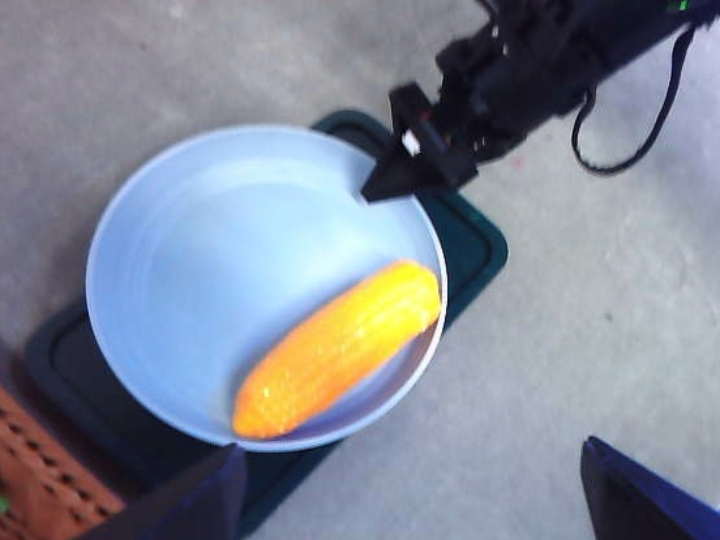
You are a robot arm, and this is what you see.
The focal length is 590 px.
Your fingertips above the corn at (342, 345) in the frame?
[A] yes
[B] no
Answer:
B
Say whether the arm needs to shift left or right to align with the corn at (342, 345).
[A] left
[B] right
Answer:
A
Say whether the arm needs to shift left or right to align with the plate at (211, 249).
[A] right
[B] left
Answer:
B
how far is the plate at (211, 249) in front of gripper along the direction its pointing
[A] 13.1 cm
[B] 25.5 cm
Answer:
B
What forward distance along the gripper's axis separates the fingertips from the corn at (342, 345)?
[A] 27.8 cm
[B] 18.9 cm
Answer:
B
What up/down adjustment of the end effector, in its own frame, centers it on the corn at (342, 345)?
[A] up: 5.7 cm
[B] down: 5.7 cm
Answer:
B
